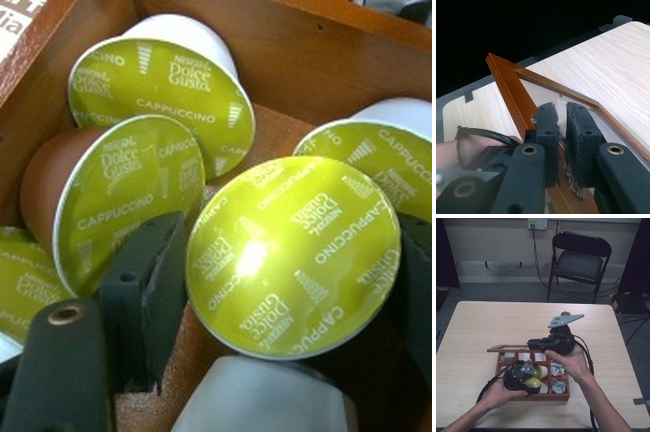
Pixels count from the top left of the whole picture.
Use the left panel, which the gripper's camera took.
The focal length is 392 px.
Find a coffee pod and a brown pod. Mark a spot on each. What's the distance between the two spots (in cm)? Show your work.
Coffee pod: pixel (289, 256), depth ≈ 7.6 cm
Brown pod: pixel (119, 198), depth ≈ 9.3 cm
Offset across the image ≈ 4.0 cm
Depth offset = 9.3 - 7.6 = 1.7 cm
Straight-line distance = √(offset across the image² + depth offset²) = √(4.0² + 1.7²) = 4.3 cm
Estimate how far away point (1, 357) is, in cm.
7.7
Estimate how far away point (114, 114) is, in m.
0.110
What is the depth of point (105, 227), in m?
0.092
